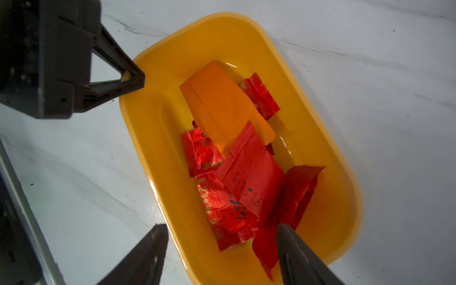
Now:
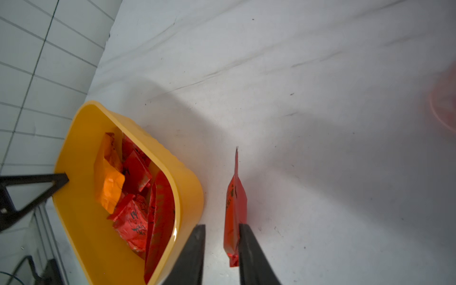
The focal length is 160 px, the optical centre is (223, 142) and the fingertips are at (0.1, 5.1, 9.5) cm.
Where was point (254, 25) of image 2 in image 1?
[393, 37]
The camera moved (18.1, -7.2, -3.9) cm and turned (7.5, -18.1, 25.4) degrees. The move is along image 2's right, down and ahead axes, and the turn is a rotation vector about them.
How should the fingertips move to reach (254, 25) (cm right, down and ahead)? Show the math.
Same point in image 1: (393, 37)
Lens distortion: small
Without the rotation = (393, 37) rotated by (-7.5, 18.1, -25.4) degrees = (423, -63)
Shift in x = 423 - 254 = 169 px
Pixels from centre = 423 - 223 = 200 px
Depth = (focal length * move right - pixels from centre * move ahead) / shift = (160 * 18.1 - 200 * (-3.9)) / 169 = (2896 - (-780)) / 169 = 3676 / 169 = 21.8 cm
Right of the camera: about 4.4 cm
Down from the camera: about -15.0 cm
Offset = (right, down, depth) - fingertips = (4.4, -15.0, 21.8) - (0.1, 5.1, 9.5) = (4.3, -20.1, 12.3) cm
Between the fingers? no
